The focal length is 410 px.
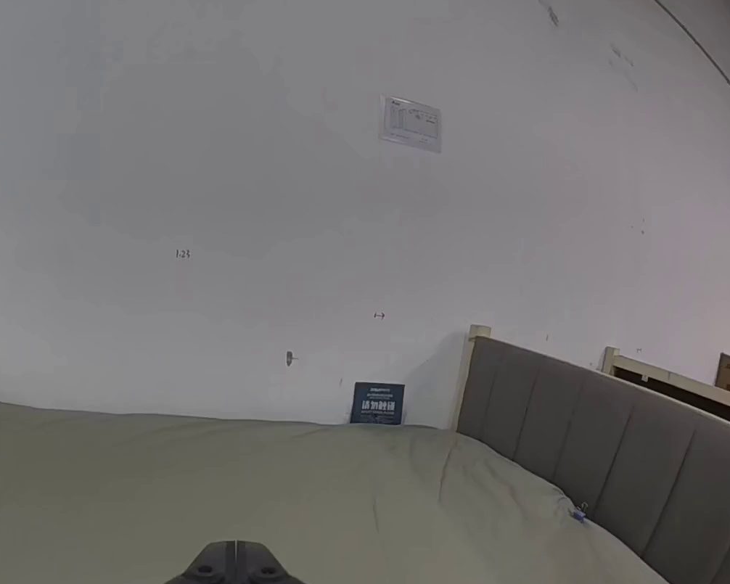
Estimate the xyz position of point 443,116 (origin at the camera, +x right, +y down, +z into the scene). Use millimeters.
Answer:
(296, -600, 1368)

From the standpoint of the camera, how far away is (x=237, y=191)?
1133mm

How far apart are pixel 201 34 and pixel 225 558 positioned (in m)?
1.390

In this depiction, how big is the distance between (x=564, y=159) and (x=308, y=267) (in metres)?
1.176

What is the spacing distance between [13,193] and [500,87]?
5.561 feet

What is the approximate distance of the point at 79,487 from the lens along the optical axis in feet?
1.784

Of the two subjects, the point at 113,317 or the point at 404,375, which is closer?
the point at 113,317

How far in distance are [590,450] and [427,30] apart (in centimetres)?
138.9

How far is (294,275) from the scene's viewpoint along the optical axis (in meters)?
1.202

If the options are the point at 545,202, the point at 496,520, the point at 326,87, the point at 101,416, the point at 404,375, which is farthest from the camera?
the point at 545,202

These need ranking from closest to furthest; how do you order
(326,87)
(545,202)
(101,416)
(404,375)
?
(101,416)
(326,87)
(404,375)
(545,202)

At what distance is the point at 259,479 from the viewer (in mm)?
745

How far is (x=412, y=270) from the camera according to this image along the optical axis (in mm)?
1340

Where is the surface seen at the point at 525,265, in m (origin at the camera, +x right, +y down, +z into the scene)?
(0.605, -0.112, 1.512)

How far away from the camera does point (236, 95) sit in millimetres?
1121

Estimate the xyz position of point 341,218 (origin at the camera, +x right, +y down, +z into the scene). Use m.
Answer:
(-0.065, -0.221, 1.248)

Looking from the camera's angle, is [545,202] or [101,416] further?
[545,202]

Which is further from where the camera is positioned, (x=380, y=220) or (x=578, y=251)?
(x=578, y=251)

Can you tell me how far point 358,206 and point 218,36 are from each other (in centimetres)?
68.8

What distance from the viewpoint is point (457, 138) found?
1.389 m

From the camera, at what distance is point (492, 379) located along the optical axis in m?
1.197

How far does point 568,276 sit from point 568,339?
0.821 feet

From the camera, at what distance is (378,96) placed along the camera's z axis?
128.2cm
